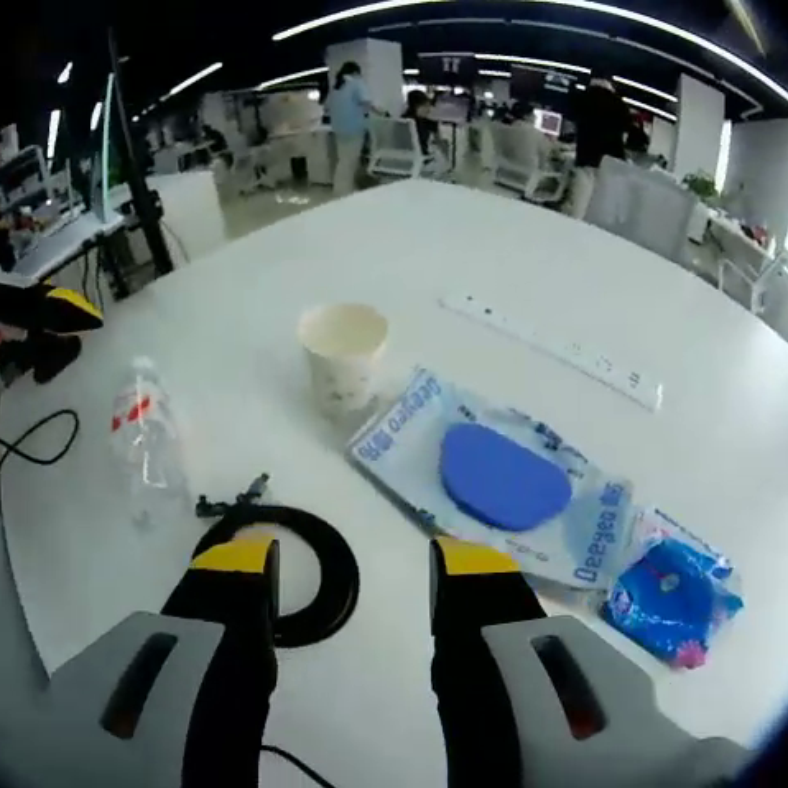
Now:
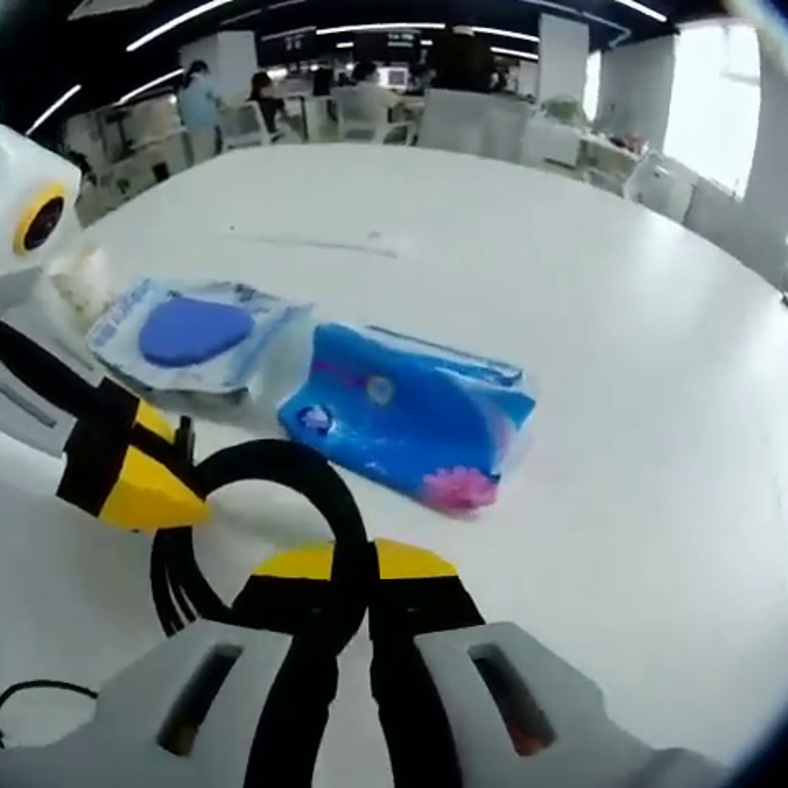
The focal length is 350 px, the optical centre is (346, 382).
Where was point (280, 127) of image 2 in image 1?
[432, 151]
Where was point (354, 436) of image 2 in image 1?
[642, 617]
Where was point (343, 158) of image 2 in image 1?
[552, 232]
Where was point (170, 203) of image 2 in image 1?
[374, 234]
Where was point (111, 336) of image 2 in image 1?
[386, 448]
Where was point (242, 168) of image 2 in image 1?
[445, 211]
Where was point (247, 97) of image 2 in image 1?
[403, 113]
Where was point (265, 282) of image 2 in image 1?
[557, 419]
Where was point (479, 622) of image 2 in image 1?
on the gripper
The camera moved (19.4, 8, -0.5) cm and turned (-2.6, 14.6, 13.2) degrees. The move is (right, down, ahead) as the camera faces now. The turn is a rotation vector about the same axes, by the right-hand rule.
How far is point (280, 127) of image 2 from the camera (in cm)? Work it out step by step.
Match in image 1: (432, 151)
Lens distortion: too large to triangulate
Depth by eye: about 239.1 cm
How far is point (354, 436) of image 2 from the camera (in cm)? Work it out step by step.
Match in image 1: (642, 617)
Lens distortion: too large to triangulate
Depth by eye: about 19.5 cm
